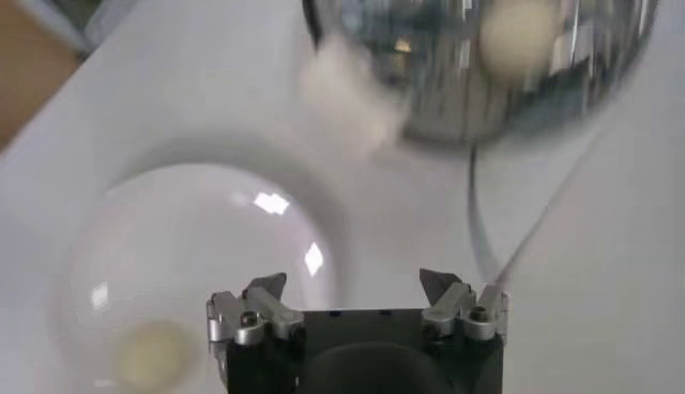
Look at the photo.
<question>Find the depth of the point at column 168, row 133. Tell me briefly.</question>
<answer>418mm, roughly.</answer>
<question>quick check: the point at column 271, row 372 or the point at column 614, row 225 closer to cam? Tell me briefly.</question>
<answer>Closer: the point at column 271, row 372</answer>
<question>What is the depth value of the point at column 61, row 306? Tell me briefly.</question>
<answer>388mm or so.</answer>
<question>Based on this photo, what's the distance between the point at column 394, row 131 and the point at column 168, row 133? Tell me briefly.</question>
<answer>Somewhere around 292mm.</answer>
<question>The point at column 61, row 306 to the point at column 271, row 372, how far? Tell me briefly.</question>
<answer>Roughly 393mm in a straight line.</answer>
